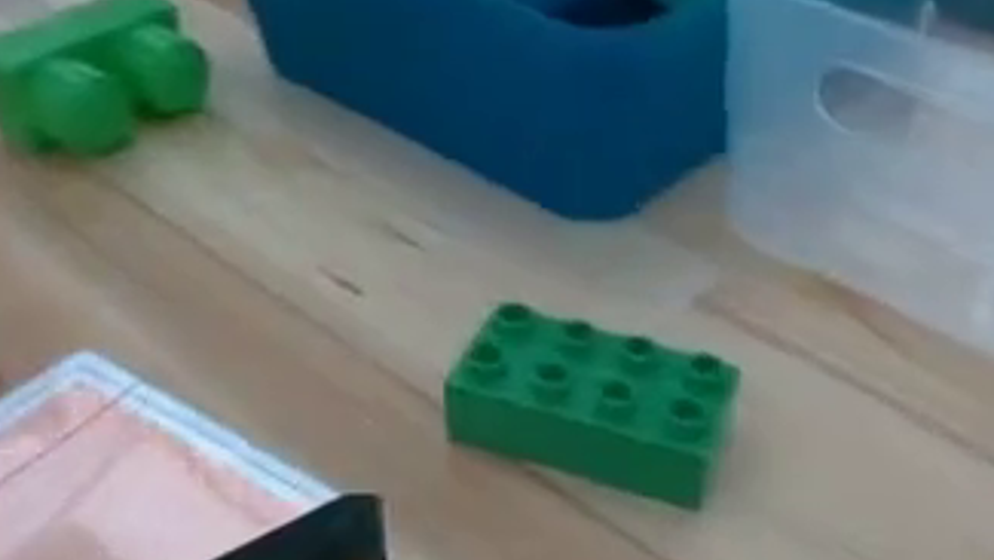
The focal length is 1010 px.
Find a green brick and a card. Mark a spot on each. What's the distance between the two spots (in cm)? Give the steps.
Green brick: pixel (591, 399), depth: about 23.3 cm
Card: pixel (59, 506), depth: about 20.0 cm
Difference across the image: about 10.7 cm
Depth difference = 23.3 - 20.0 = 3.3 cm
Straight-line distance = sqrt(difference across the image^2 + depth difference^2) = sqrt(10.7^2 + 3.3^2) = 11.2 cm
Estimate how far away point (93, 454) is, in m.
0.211
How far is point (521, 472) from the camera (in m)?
0.239
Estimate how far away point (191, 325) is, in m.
0.269
